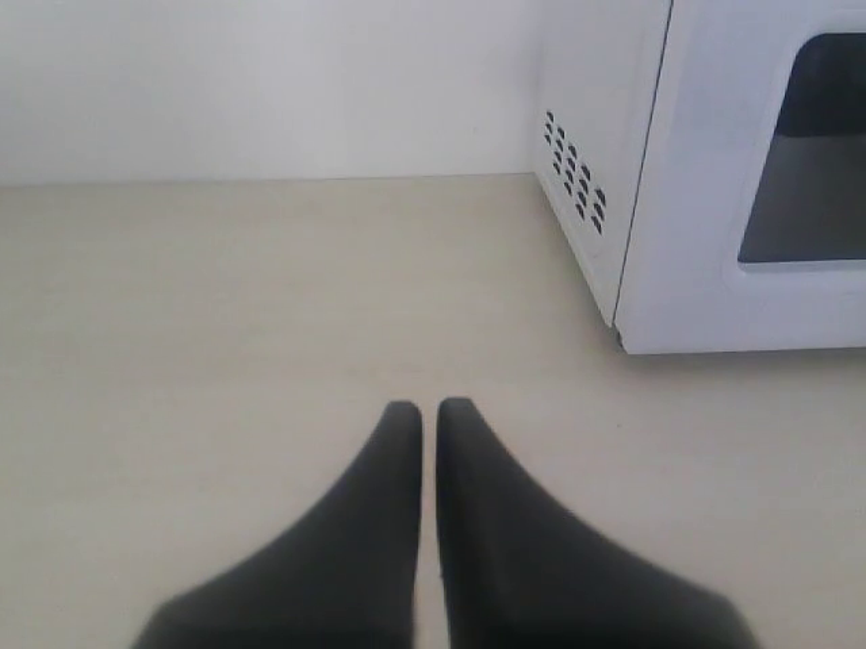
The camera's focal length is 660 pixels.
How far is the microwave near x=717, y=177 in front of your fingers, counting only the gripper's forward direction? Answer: 9.4in
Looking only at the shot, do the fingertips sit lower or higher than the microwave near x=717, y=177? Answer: Lower
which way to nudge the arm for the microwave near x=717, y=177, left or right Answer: Right
